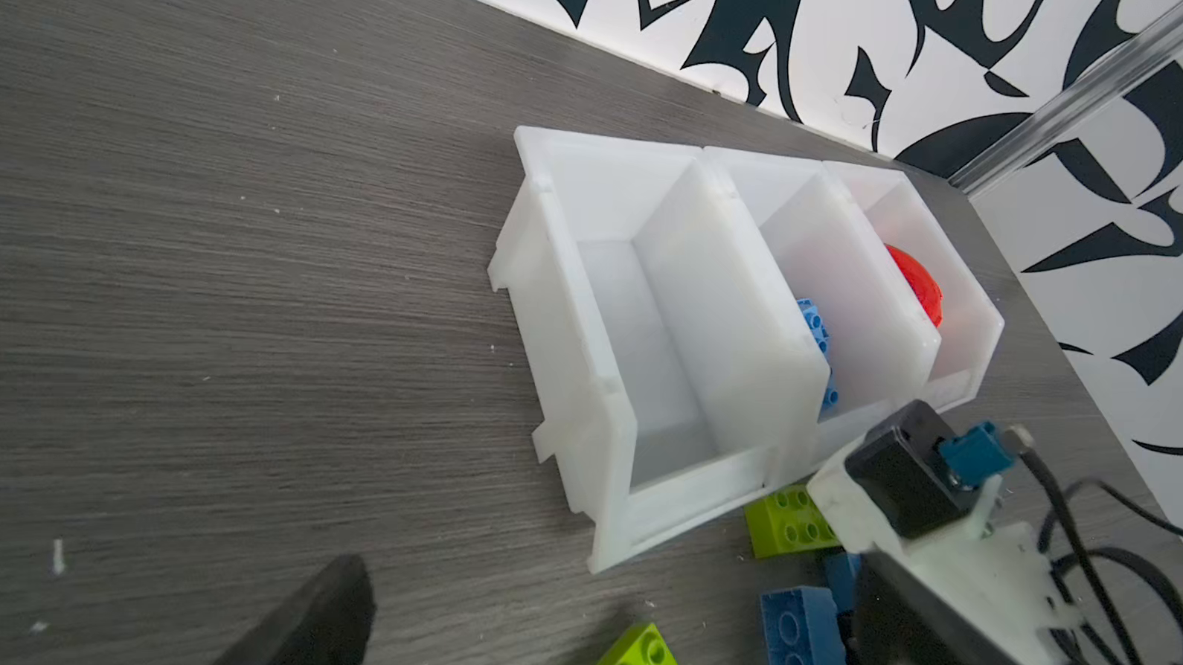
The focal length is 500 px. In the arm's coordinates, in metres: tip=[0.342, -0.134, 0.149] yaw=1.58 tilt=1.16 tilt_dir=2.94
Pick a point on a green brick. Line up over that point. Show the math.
Green brick: at (789, 527)
Spot straight below the gripper: (444, 649)
Offset right in the image: about 0.163 m
Offset up in the image: about 0.052 m
Image right, in the arm's axes = (cos(yaw), sin(yaw)) = (cos(1.58), sin(1.58)) = (-0.009, 1.000)
Image up, in the arm's axes = (-sin(yaw), cos(yaw)) = (-1.000, -0.009)
Move = offset right * image right + offset up * image up = 0.163 * (-0.009, 1.000) + 0.052 * (-1.000, -0.009) = (-0.053, 0.163) m
Goal = tip + move = (0.342, -0.134) + (-0.053, 0.163) = (0.289, 0.029) m
Length of the move = sqrt((-0.053)^2 + 0.163^2) = 0.171 m
Lined up before moving (within 0.02 m)? 0.171 >= 0.02, so no
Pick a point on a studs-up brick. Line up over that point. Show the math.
Studs-up brick: at (799, 613)
Spot straight below the gripper: (444, 649)
Offset right in the image: about 0.161 m
Offset up in the image: about 0.016 m
Image right, in the arm's axes = (cos(yaw), sin(yaw)) = (cos(1.58), sin(1.58)) = (-0.009, 1.000)
Image up, in the arm's axes = (-sin(yaw), cos(yaw)) = (-1.000, -0.009)
Move = offset right * image right + offset up * image up = 0.161 * (-0.009, 1.000) + 0.016 * (-1.000, -0.009) = (-0.017, 0.161) m
Goal = tip + move = (0.342, -0.134) + (-0.017, 0.161) = (0.325, 0.027) m
Length of the move = sqrt((-0.017)^2 + 0.161^2) = 0.162 m
Lined up before moving (within 0.02 m)? 0.162 >= 0.02, so no
